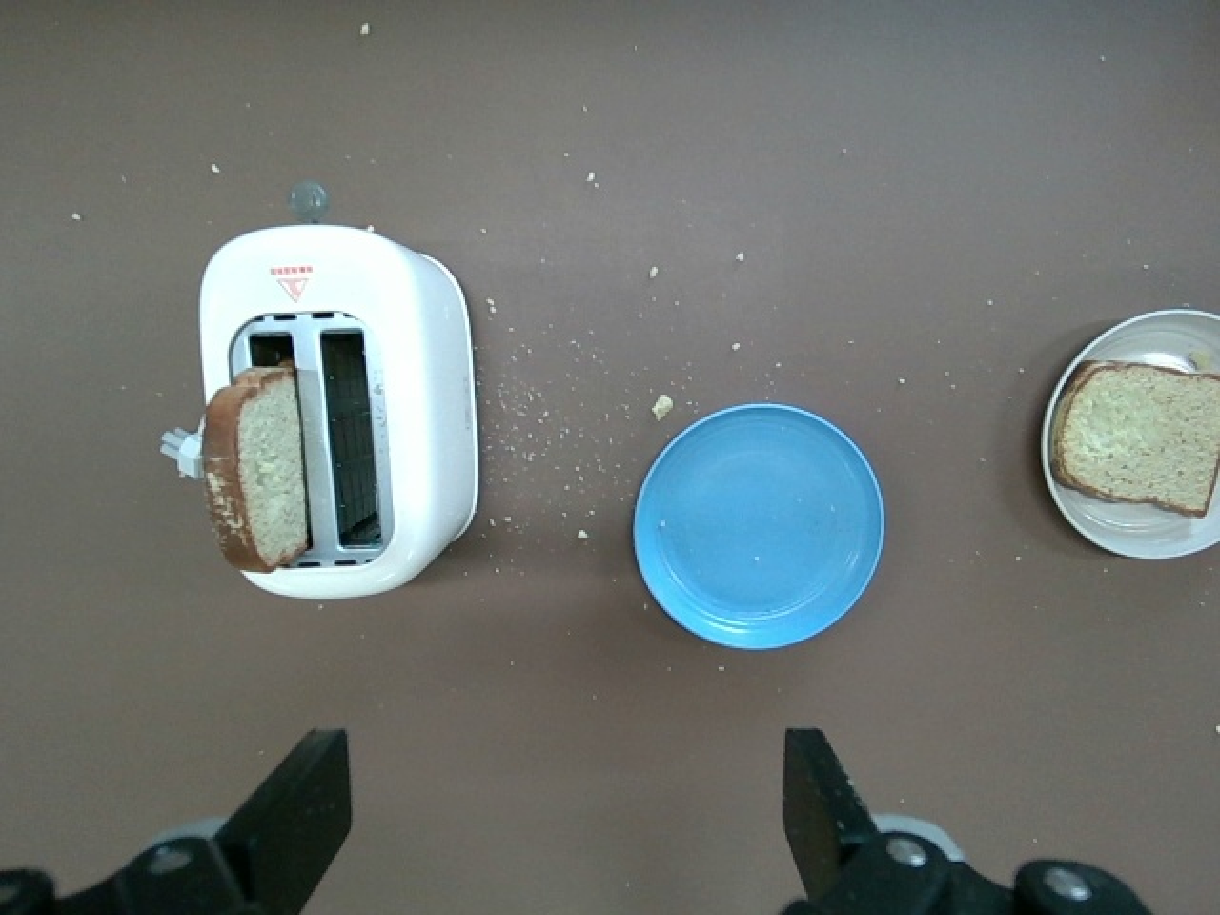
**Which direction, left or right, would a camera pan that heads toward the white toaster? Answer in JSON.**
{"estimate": "left"}

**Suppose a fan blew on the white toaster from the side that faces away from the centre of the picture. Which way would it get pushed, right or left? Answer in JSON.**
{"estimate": "right"}

